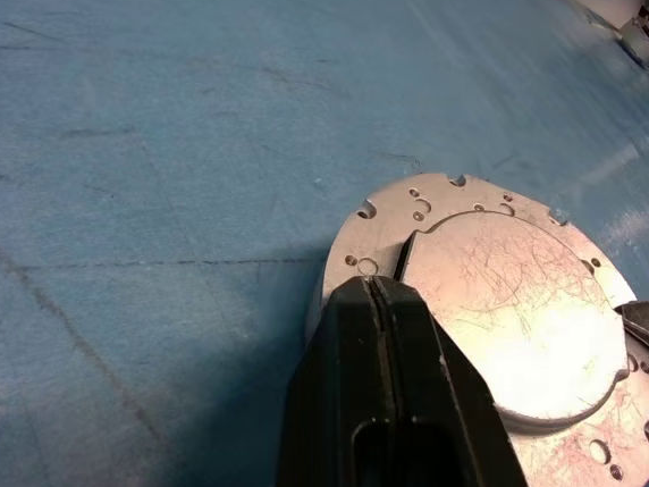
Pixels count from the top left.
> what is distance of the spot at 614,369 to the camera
10.5 cm
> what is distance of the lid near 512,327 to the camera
10.4 cm
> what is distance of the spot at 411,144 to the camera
21.3 cm
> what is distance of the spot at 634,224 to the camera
32.3 cm
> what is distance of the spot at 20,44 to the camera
13.1 cm
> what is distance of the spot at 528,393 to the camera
9.5 cm
